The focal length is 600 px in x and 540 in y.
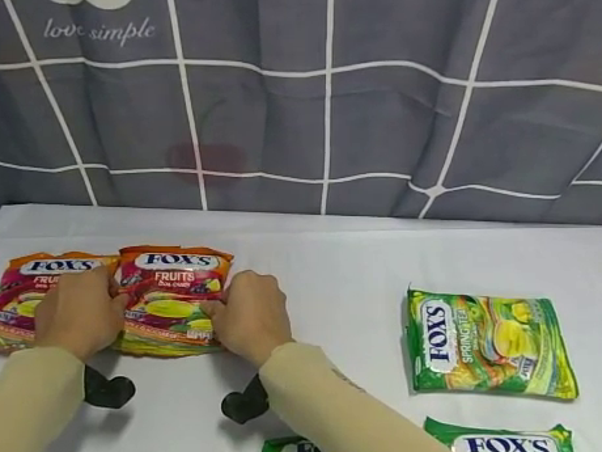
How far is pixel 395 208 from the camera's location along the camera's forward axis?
798 mm

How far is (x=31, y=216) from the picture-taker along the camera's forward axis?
801 mm

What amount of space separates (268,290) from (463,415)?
9.36 inches

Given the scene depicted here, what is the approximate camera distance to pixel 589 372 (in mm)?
623

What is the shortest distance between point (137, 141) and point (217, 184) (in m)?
0.12

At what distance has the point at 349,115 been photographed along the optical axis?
686 mm

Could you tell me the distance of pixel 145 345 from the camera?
0.63 m

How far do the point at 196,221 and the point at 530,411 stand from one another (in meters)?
0.47

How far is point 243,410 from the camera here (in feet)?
1.73

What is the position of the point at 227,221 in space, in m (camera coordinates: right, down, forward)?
(-0.097, -0.007, 0.795)

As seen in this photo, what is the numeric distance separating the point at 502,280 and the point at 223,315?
1.116ft

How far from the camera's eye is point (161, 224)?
784 mm

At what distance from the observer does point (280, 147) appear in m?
0.72

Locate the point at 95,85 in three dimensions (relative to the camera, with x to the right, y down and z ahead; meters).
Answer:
(-0.223, -0.168, 0.664)

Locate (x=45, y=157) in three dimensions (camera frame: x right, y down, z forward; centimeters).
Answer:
(-31.2, -9.2, 74.1)

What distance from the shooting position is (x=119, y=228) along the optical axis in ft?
2.56

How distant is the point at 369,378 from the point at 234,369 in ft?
0.47

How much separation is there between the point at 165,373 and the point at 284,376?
187 millimetres
